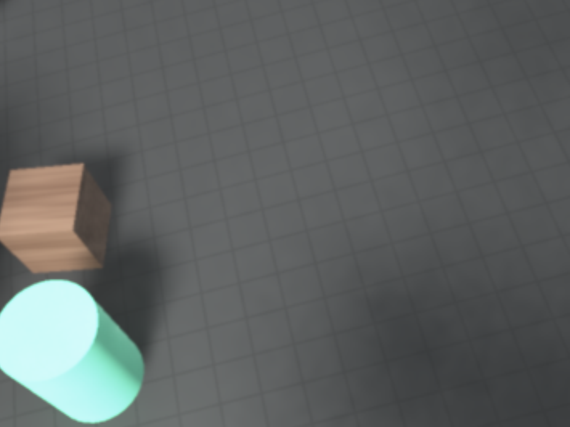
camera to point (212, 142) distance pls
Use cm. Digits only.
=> 29
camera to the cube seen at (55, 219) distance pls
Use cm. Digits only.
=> 25
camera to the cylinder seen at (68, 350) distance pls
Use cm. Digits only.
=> 21
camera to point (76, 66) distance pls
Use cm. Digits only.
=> 33
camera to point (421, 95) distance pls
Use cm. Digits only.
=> 29
